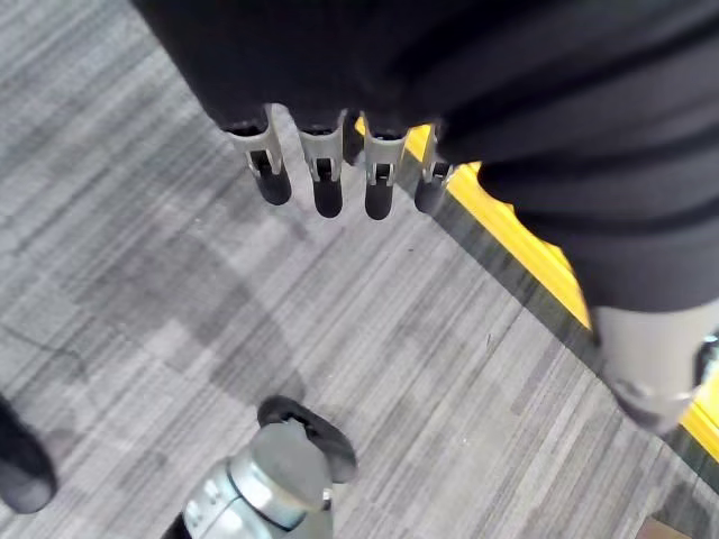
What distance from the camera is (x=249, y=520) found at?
0.813 ft

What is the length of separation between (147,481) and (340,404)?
1.025ft

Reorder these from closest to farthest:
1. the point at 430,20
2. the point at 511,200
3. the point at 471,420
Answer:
the point at 430,20
the point at 511,200
the point at 471,420

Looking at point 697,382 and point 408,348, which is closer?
point 697,382

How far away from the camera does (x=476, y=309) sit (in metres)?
0.696

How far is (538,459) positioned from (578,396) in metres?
0.161

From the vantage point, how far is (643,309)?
3.93 inches

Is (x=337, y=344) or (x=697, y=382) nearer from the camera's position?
(x=697, y=382)

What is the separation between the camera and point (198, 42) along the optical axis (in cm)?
7.1

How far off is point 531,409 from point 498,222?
0.446 metres

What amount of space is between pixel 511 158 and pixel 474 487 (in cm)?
76.4

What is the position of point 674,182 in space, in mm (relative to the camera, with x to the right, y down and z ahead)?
(62, -22, 70)

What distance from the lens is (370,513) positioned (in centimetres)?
62.9

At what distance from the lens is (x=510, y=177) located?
84mm

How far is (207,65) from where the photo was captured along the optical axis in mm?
77

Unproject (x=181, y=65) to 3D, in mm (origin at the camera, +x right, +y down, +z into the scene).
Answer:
(-42, -51, 79)

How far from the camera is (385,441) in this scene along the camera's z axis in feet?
2.099

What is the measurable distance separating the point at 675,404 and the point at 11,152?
771 millimetres

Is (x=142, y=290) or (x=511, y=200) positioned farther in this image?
(x=142, y=290)

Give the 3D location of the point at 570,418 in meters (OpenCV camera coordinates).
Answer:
(0.436, 0.278, 0.753)

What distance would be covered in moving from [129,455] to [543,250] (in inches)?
26.56

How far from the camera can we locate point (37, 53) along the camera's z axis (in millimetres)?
514

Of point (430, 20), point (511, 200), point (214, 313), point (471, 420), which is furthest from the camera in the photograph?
point (471, 420)
